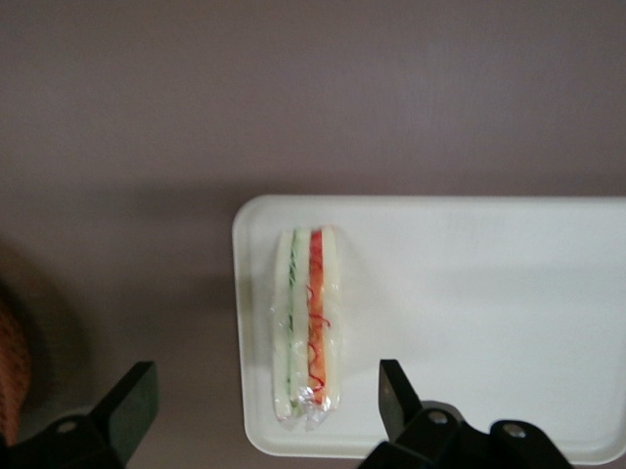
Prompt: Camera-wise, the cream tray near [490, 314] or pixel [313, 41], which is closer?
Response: pixel [313, 41]

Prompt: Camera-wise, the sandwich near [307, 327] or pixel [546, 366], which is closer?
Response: sandwich near [307, 327]

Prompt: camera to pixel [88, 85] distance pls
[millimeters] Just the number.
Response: 308

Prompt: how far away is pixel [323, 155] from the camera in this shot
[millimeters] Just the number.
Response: 314

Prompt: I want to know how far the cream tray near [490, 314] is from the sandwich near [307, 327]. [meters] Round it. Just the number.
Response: 0.17

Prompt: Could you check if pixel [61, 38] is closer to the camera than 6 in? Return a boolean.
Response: False

